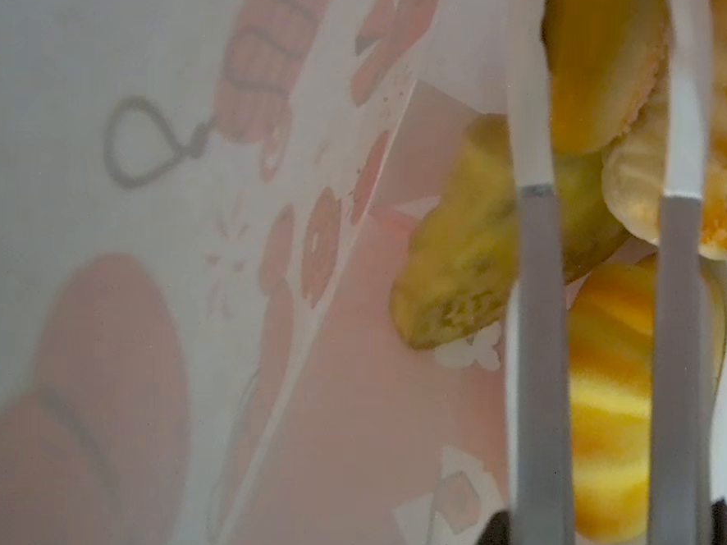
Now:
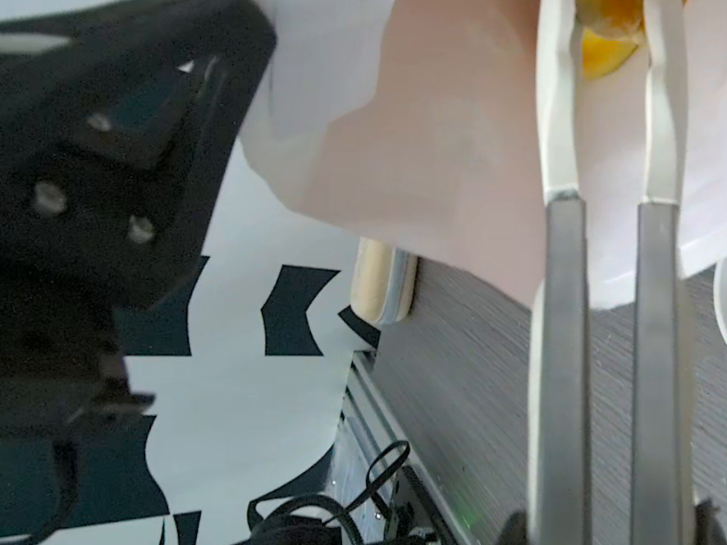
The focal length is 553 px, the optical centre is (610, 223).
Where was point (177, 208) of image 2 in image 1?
moved
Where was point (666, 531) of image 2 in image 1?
moved
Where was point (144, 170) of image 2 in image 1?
moved
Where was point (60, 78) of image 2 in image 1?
moved
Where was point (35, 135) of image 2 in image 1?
moved
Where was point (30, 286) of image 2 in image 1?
moved
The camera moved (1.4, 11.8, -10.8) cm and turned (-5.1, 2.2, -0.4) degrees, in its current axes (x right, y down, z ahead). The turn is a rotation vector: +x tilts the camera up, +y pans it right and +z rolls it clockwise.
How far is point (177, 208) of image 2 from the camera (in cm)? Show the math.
In image 1: it moved, so can't triangulate
Estimated depth ≈ 15.4 cm
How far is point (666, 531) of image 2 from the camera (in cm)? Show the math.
In image 1: it moved, so can't triangulate
Estimated depth ≈ 7.1 cm
